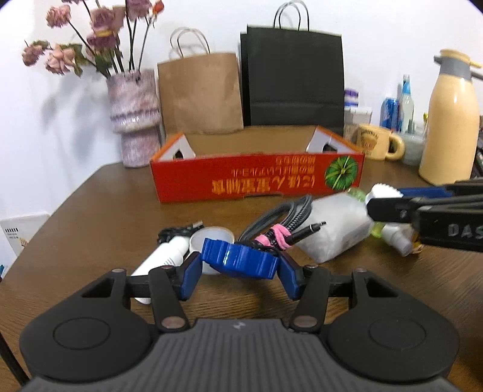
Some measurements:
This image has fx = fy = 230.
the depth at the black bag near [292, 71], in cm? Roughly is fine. About 47 centimetres
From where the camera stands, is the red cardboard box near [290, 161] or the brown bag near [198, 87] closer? The red cardboard box
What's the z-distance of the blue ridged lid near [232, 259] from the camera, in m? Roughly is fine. About 0.13 metres
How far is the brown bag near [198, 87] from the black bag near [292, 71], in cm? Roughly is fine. About 24 centimetres
